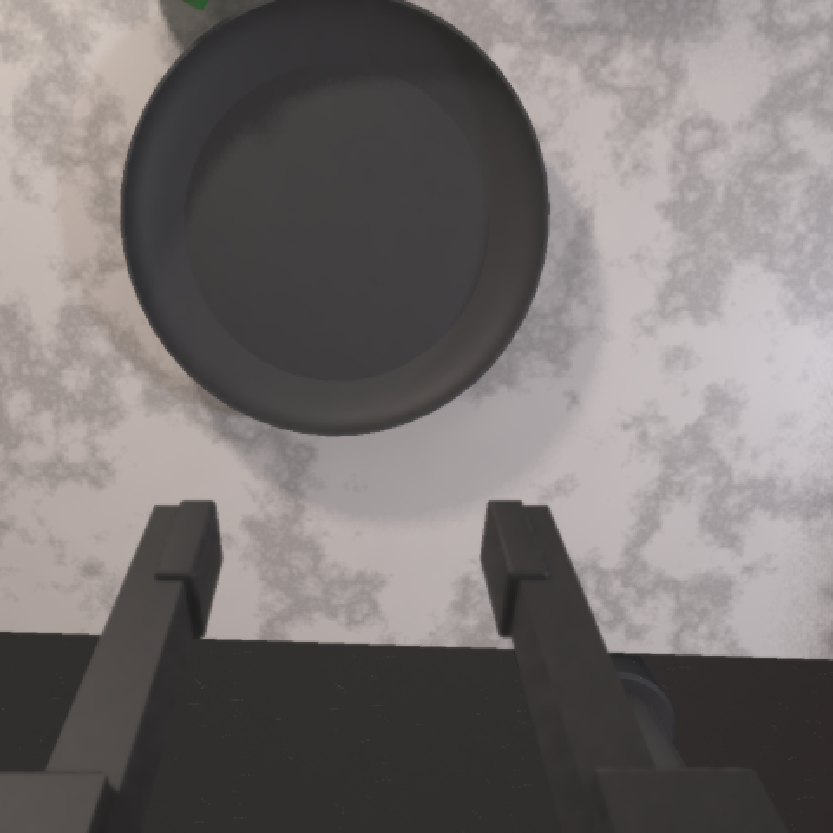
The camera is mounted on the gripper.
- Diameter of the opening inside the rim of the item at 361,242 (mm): 237
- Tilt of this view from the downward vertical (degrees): 13
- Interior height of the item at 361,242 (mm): 24
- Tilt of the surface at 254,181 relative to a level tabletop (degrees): 0
